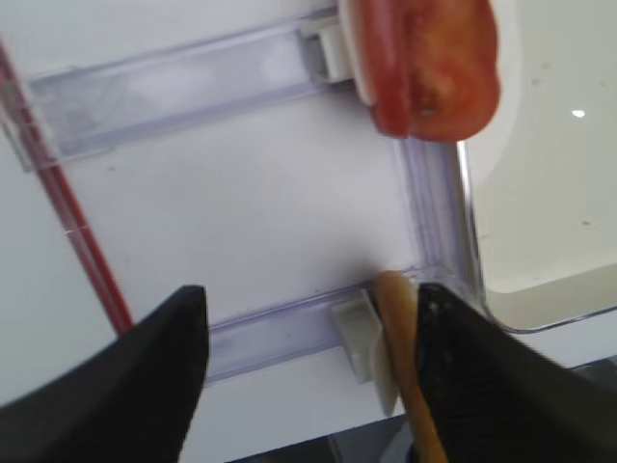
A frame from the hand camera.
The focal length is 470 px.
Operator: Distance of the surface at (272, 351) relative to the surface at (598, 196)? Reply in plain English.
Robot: That's roughly 0.198 metres.
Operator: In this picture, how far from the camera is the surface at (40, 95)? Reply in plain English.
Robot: Close to 0.203 metres.
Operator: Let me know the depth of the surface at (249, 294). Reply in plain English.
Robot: I'd say 0.252 metres.
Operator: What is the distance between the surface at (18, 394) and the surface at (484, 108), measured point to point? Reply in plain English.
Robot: I get 0.272 metres.
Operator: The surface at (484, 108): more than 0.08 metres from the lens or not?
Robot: Yep
